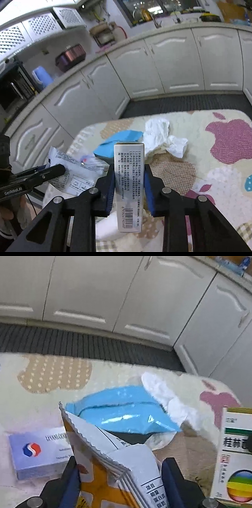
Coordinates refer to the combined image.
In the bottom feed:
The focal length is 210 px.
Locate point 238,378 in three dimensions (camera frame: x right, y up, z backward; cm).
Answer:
(54.4, 3.1, -94.5)

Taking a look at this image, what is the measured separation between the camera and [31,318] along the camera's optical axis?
1194 millimetres

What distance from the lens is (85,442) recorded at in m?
0.101

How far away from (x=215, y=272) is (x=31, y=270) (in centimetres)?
106.7

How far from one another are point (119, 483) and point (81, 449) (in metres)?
0.027

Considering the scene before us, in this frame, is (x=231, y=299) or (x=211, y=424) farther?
(x=231, y=299)

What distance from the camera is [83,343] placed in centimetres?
126.6

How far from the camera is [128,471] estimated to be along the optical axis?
90 mm

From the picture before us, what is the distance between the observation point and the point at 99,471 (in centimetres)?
9.6

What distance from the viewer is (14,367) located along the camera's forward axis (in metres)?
0.275

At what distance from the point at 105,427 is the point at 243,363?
36.94 inches

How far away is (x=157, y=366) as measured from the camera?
1363mm

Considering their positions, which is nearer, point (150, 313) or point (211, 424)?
point (211, 424)

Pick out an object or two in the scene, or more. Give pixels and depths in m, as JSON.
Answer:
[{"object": "small box", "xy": [41, 454], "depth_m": 0.182}, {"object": "wrapper", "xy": [122, 480], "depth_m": 0.089}, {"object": "shiny blue bag", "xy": [125, 414], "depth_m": 0.216}]

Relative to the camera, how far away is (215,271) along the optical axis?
1139 millimetres

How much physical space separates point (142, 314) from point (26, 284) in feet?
2.381

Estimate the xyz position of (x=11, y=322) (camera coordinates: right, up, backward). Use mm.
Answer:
(-704, 392, -1169)

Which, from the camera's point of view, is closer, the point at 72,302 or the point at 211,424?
the point at 211,424
